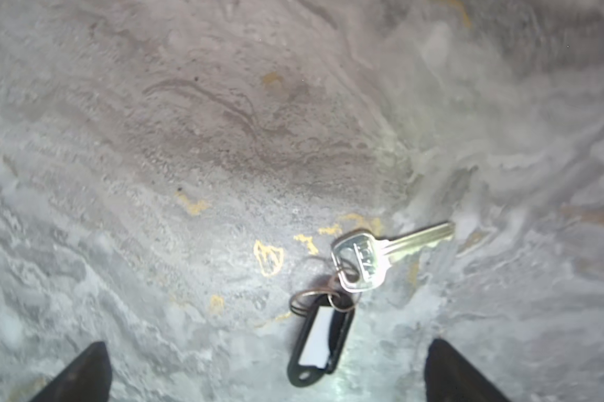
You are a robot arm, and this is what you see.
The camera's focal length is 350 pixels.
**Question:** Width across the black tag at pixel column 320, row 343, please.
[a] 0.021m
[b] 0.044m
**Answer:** a

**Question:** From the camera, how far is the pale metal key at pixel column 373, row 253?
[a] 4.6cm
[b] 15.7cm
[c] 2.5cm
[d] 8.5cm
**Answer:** b

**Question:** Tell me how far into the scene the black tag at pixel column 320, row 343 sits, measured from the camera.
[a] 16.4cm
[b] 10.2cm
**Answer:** a

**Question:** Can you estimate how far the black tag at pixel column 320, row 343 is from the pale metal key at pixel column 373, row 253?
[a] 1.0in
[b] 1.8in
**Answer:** b

